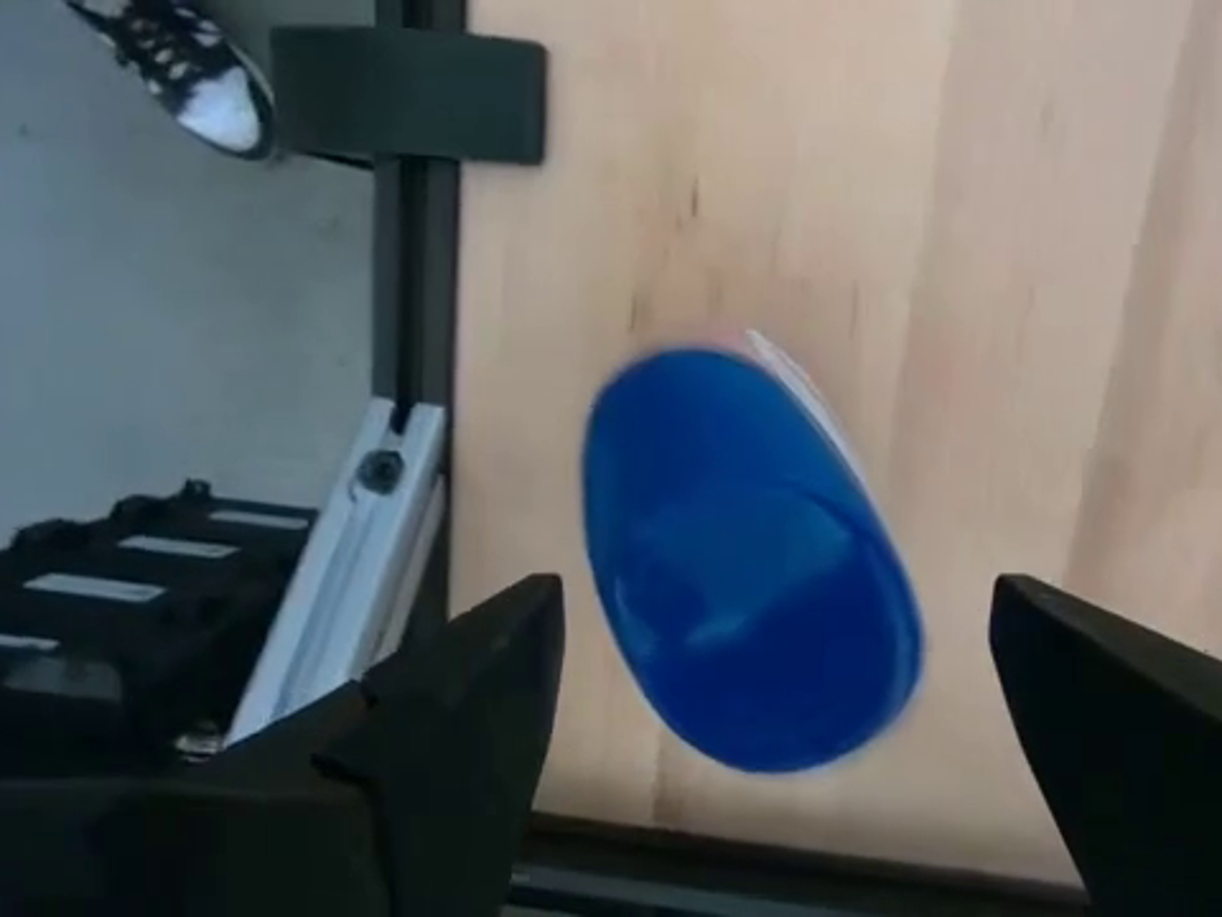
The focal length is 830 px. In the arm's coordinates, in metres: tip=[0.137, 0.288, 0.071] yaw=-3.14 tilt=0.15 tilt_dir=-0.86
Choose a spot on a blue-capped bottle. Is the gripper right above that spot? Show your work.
Blue-capped bottle: at (754, 599)
Where the gripper would land: (787, 607)
Offset right in the picture: about -0.005 m
Offset up in the picture: about 0.001 m
Picture right, in the arm's axes = (cos(yaw), sin(yaw)) = (cos(-3.14), sin(-3.14)) = (-1.000, -0.002)
Picture up, in the arm's axes = (-sin(yaw), cos(yaw)) = (0.002, -1.000)
Move = offset right * picture right + offset up * picture up = -0.005 * (-1.000, -0.002) + 0.001 * (0.002, -1.000) = (0.005, -0.001) m
Target = tip + move = (0.137, 0.288) + (0.005, -0.001) = (0.142, 0.287) m
Length of the move = sqrt(0.005^2 + (-0.001)^2) = 0.005 m
Lined up (within 0.02 m)? 0.005 < 0.02, so yes
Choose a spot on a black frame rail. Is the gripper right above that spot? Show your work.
Black frame rail: at (418, 332)
Where the gripper would land: (787, 607)
Offset right in the picture: about -0.088 m
Offset up in the picture: about 0.028 m
Picture right, in the arm's axes = (cos(yaw), sin(yaw)) = (cos(-3.14), sin(-3.14)) = (-1.000, -0.002)
Picture up, in the arm's axes = (-sin(yaw), cos(yaw)) = (0.002, -1.000)
Move = offset right * picture right + offset up * picture up = -0.088 * (-1.000, -0.002) + 0.028 * (0.002, -1.000) = (0.088, -0.028) m
Target = tip + move = (0.137, 0.288) + (0.088, -0.028) = (0.225, 0.260) m
Length of the move = sqrt(0.088^2 + (-0.028)^2) = 0.092 m
Lined up (within 0.02 m)? 0.092 >= 0.02, so no
